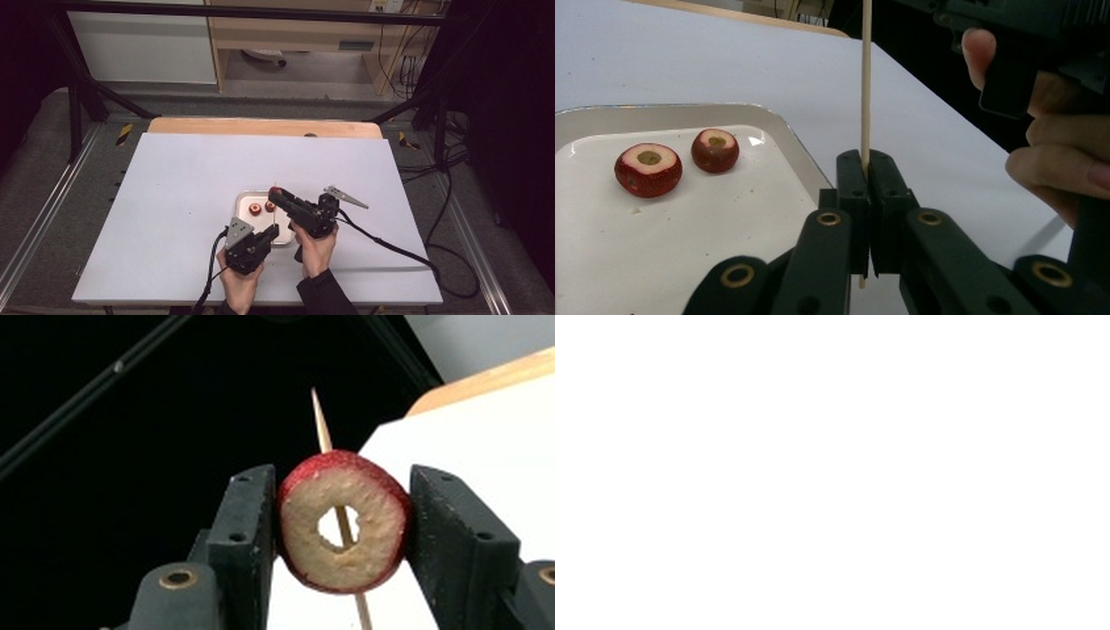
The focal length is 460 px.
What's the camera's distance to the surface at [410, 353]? The surface at [410, 353] sits about 1.54 m away.
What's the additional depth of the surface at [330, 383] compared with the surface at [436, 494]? Close to 1.44 m.
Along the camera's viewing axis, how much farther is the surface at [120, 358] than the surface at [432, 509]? Estimated 1.15 m.
